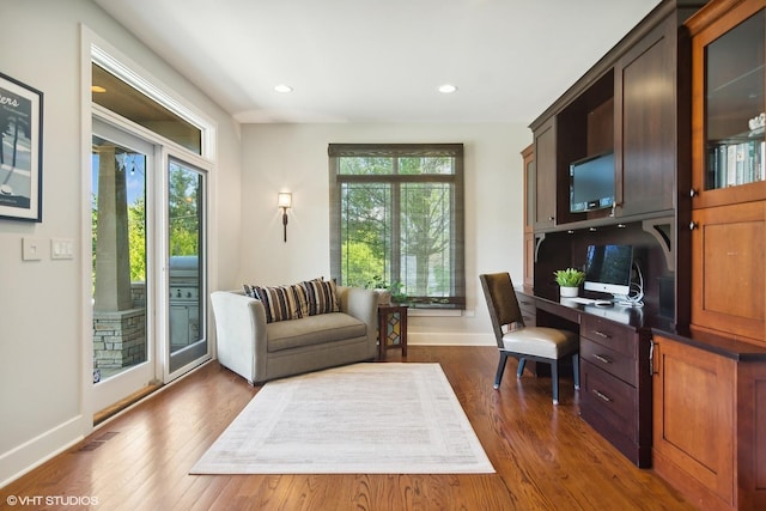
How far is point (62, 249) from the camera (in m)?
2.197
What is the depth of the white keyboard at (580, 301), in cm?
293.8
